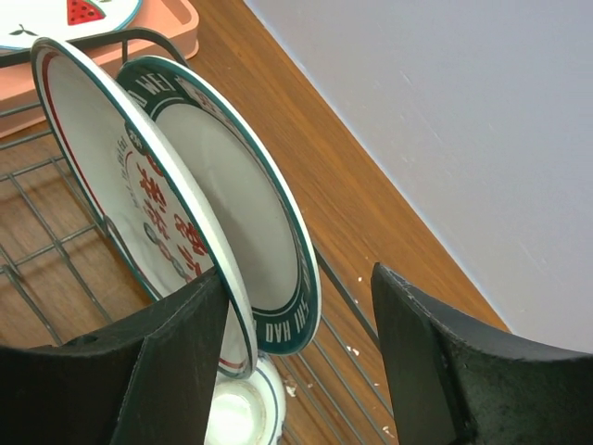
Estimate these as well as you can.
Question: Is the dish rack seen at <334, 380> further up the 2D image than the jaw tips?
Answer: no

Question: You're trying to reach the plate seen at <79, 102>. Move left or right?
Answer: left

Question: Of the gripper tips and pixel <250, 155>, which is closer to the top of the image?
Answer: pixel <250, 155>

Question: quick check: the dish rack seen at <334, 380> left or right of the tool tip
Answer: right

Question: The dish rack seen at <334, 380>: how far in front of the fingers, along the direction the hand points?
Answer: 3.2 cm

